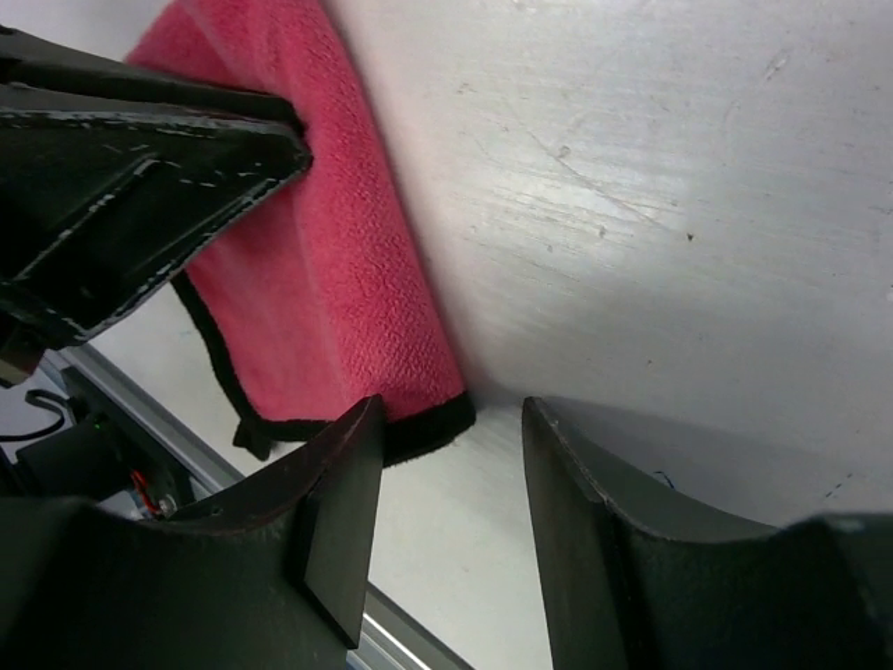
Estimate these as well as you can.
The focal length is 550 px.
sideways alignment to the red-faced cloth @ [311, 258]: Left 4.0 cm.
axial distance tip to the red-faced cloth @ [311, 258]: 3.5 cm.
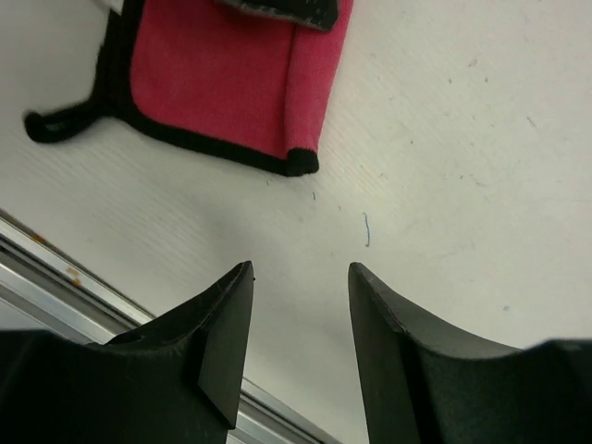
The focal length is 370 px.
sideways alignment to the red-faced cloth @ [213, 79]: Left 5.0 cm.
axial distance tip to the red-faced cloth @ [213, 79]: 11.6 cm.
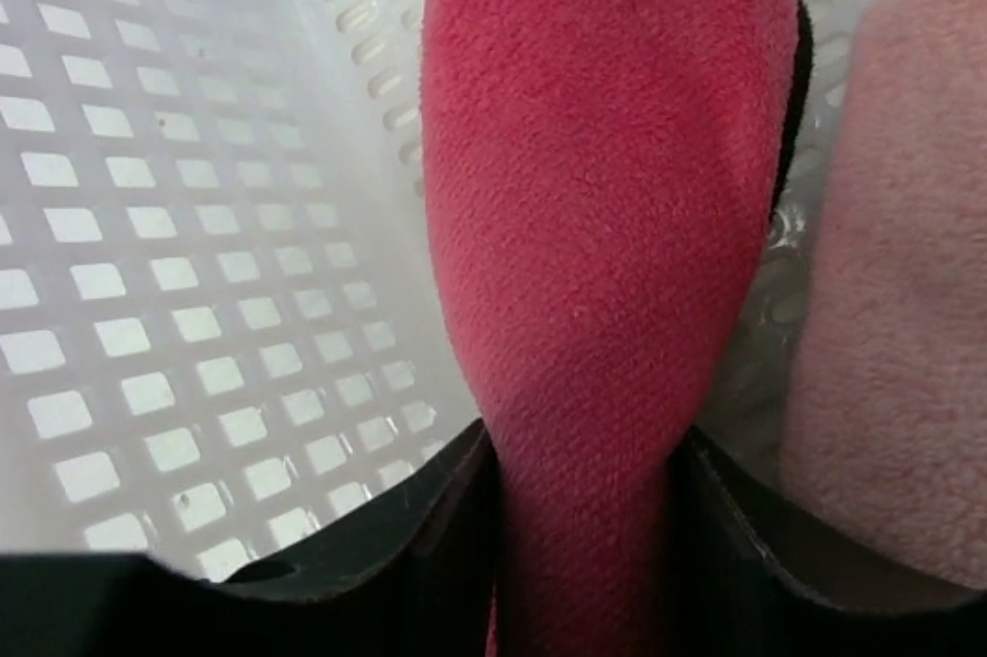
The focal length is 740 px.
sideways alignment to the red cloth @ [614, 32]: Right 0.5 cm.
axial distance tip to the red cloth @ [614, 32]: 2.5 cm.
